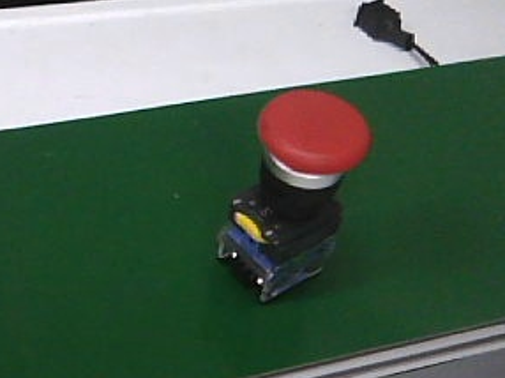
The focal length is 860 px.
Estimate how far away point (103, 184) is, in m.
0.369
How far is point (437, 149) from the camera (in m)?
0.400
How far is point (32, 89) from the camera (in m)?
0.507
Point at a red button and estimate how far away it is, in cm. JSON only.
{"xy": [313, 129], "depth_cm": 28.1}
